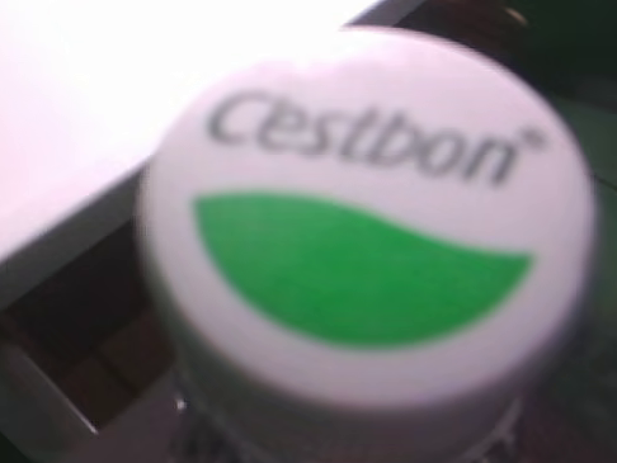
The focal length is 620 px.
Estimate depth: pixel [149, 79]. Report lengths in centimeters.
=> 20.3 centimeters
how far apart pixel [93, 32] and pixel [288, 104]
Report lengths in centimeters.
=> 17.7 centimeters
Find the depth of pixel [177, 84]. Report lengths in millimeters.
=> 201 millimeters
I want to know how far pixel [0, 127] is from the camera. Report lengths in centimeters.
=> 19.1 centimeters
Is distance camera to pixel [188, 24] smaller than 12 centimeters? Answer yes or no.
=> No
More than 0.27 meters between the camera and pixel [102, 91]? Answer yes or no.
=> No
